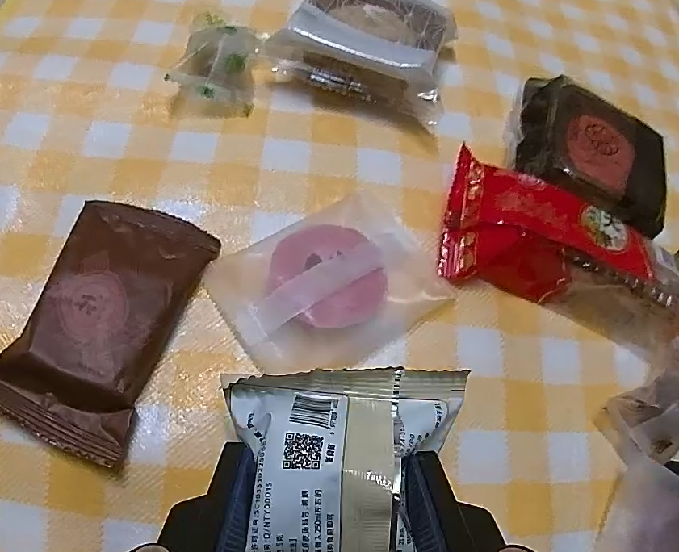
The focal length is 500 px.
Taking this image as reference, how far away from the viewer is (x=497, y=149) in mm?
231

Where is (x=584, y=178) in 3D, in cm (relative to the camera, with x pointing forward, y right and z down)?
(19.9, 10.6, -4.4)

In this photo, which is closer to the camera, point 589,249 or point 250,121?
point 589,249

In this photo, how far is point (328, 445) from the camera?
0.355 ft

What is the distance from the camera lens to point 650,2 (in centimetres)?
33.1

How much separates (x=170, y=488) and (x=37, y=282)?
3.52 inches

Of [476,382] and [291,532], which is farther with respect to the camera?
[476,382]

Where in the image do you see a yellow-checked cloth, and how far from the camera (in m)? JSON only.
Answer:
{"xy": [22, 176], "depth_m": 0.178}

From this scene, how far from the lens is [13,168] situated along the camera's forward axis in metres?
0.178

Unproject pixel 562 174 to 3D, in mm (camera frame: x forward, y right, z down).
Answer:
(199, 95, -45)

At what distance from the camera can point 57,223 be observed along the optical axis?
0.173 metres

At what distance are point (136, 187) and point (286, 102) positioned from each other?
79mm

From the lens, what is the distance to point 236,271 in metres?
0.179

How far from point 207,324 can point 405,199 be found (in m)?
0.095

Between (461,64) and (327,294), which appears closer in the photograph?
(327,294)

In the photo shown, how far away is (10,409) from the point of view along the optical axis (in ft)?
0.443

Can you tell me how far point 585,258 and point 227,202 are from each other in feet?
0.462

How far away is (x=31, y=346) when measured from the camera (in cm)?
14.2

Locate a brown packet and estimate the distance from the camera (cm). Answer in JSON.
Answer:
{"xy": [94, 329], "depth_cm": 15.1}
